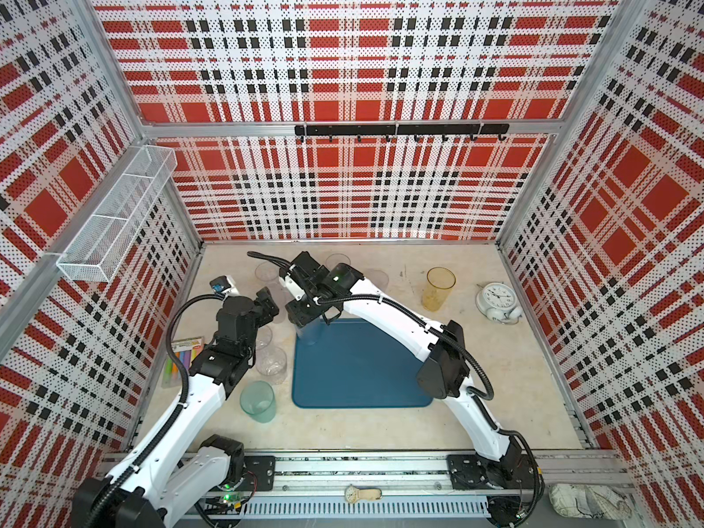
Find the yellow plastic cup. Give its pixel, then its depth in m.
(439, 284), 0.933 m
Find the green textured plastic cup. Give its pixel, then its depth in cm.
(258, 402), 84.9 cm
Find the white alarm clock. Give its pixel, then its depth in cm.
(496, 301), 100.9 cm
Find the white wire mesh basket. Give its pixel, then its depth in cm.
(104, 241), 71.5 cm
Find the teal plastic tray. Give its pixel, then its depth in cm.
(337, 363), 91.1 cm
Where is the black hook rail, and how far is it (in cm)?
(328, 130), 89.7 cm
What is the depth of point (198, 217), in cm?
118.6
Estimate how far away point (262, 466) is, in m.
0.754
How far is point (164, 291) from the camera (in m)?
1.063
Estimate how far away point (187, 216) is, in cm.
115.7
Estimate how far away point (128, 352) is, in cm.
87.5
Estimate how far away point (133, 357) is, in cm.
89.3
